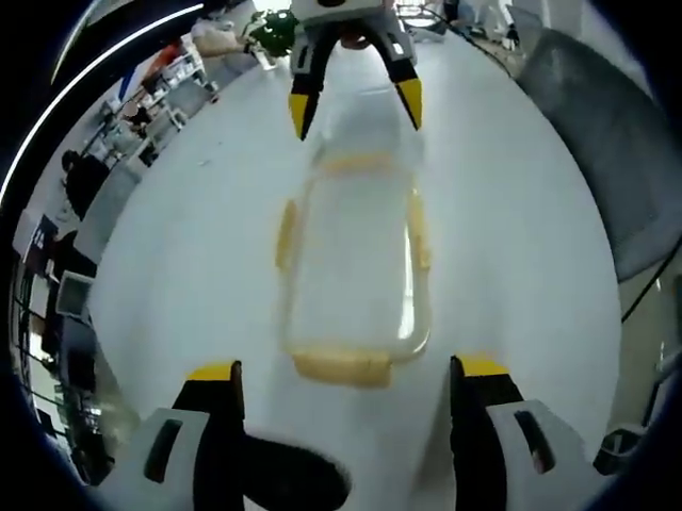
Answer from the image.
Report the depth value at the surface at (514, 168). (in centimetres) approx. 17.0 cm
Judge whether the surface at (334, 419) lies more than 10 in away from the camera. no
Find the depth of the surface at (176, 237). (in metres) approx. 0.273 m
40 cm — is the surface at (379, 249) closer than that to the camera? yes
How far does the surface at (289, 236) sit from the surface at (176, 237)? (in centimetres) approx. 21.8 cm
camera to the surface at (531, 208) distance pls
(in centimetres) approx. 14.9 cm
